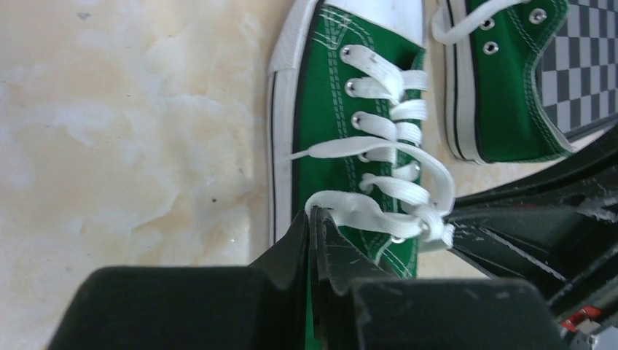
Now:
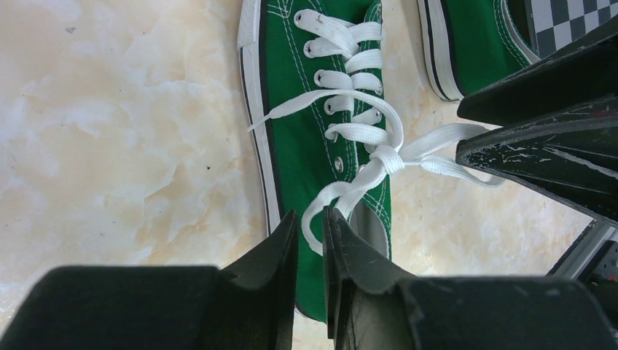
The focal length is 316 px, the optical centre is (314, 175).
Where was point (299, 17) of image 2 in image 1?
[347, 52]
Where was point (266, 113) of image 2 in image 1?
[297, 149]
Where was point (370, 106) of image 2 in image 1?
[413, 161]
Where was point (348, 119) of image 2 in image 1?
[389, 173]
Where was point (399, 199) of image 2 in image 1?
hidden
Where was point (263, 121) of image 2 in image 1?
[292, 158]
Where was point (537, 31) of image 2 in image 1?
[545, 105]
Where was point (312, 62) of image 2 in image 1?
[352, 101]
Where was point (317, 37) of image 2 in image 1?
[365, 76]
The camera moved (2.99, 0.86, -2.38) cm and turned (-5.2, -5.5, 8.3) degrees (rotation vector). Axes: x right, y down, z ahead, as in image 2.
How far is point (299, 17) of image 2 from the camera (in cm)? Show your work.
Match in image 1: (347, 52)
Lens distortion: small
With the camera's turn undone = (347, 52) rotated by (5.2, 5.5, -8.3) degrees = (359, 10)
Parallax in x = 359 - 299 = 60 px
Pixels from centre = 359 - 314 = 45 px
Depth = (focal length · move right - pixels from centre · move ahead) / parallax = (316 · 2.99 - 45 · (-2.38)) / 60 = (944.84 - (-107.1)) / 60 = 1051.94 / 60 = 17.5 cm
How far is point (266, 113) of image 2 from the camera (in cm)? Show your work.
Match in image 1: (297, 149)
Lens distortion: small
With the camera's turn undone = (297, 149) rotated by (5.2, 5.5, -8.3) degrees = (322, 121)
Parallax in x = 322 - 266 = 56 px
Pixels from centre = 322 - 314 = 8 px
Depth = (focal length · move right - pixels from centre · move ahead) / parallax = (316 · 2.99 - 8 · (-2.38)) / 56 = (944.84 - (-19.04)) / 56 = 963.88 / 56 = 17.2 cm
